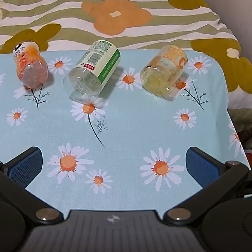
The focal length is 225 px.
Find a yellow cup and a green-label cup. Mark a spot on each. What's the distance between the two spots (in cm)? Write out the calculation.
Yellow cup: at (165, 72), depth ≈ 34.7 cm
Green-label cup: at (93, 75), depth ≈ 34.6 cm
Gap across the image ≈ 11.3 cm
Depth gap = 34.7 − 34.6 = 0.1 cm
Straight-line distance = √(gap across the image² + depth gap²) = √(11.3² + 0.1²) = 11.3 cm
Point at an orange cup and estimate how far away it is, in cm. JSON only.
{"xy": [30, 68], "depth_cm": 36.4}
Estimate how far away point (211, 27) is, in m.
0.74
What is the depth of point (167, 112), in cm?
36.2
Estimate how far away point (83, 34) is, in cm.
76.7
